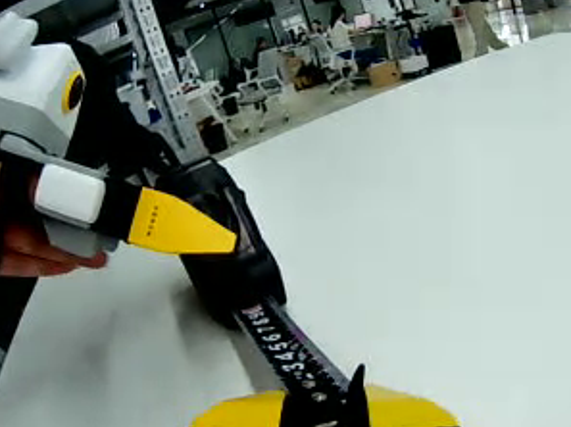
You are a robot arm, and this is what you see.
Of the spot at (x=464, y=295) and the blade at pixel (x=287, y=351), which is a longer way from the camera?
spot at (x=464, y=295)
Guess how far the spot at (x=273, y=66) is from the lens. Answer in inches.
190.7
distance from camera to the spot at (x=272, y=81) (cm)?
470.1
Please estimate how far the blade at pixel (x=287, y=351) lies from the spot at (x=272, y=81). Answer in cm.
483.8
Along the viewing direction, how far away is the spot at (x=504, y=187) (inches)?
10.0
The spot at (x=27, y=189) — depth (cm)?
16.6
